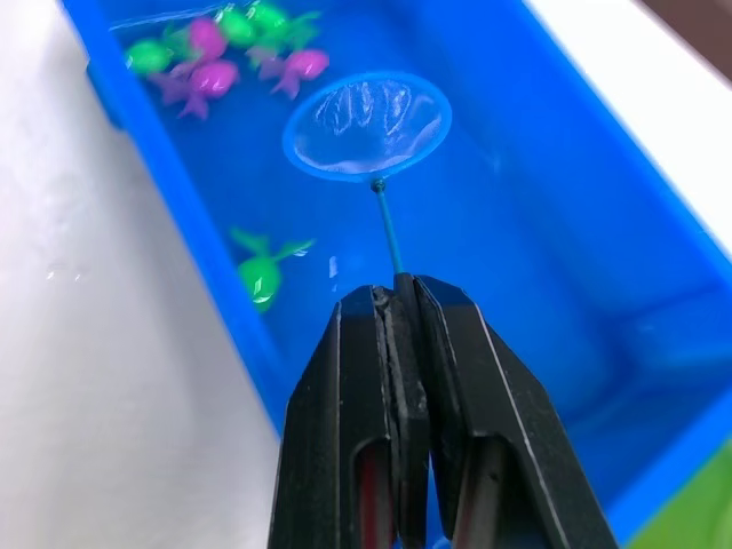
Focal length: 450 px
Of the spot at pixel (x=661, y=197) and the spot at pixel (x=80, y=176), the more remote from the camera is the spot at pixel (x=80, y=176).
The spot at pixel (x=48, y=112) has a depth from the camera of 22.7 centimetres.
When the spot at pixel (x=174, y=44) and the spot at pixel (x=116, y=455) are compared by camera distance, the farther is the spot at pixel (x=174, y=44).
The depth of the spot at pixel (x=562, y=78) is 20.2 centimetres.
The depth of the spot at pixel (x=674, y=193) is 18.7 centimetres.
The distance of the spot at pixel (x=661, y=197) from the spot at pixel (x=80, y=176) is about 26.7 centimetres.
